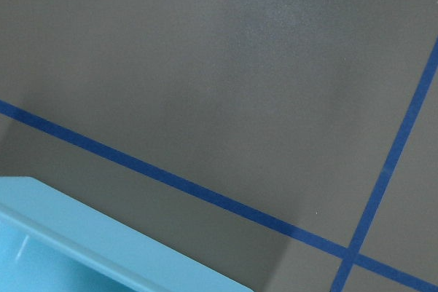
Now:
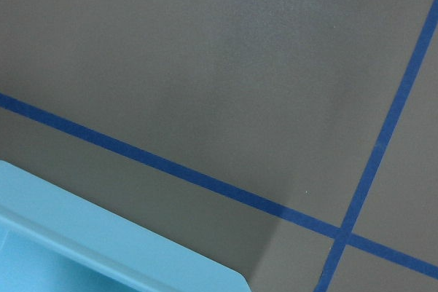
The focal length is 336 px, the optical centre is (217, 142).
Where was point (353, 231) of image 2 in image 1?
[360, 252]
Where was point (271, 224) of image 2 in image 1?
[282, 243]
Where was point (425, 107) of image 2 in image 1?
[429, 135]
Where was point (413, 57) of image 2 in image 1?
[418, 87]
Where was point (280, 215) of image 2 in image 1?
[291, 234]
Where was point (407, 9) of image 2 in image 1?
[413, 42]
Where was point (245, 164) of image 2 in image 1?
[258, 185]
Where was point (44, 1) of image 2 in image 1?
[74, 28]
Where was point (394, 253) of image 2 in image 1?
[399, 274]
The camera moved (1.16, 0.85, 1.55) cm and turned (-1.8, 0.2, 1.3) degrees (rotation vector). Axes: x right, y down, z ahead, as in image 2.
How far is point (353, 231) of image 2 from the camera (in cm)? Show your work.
Match in image 1: (360, 252)
Lens distortion: small
With the camera's turn undone = (360, 252) rotated by (1.8, -0.2, -1.3) degrees = (360, 237)
Shift in x = 360 - 353 = 7 px, too small to triangulate
Estimated depth ≈ 26.9 cm
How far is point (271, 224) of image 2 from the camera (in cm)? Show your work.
Match in image 1: (282, 243)
Lens distortion: small
With the camera's turn undone = (282, 243) rotated by (1.8, -0.2, -1.3) degrees = (282, 230)
Shift in x = 282 - 271 = 11 px
Pixels from centre = 282 - 217 = 65 px
Depth = (focal length × move right - pixels from centre × move ahead) / shift = (336 × 1.16 - 65 × 1.55) / 11 = (389.76 - 100.75) / 11 = 289.01 / 11 = 26.3 cm
